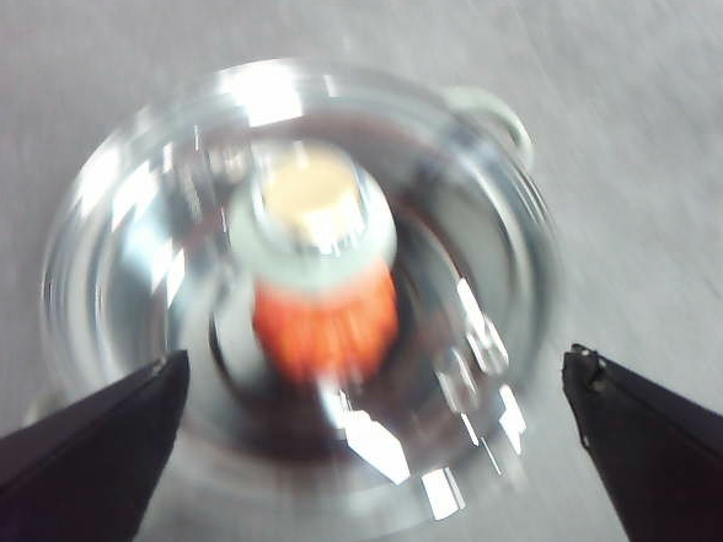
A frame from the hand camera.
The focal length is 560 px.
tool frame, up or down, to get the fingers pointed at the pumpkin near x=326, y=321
Move the gripper down.
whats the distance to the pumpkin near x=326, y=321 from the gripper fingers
Around 13.8 centimetres, I'd say.
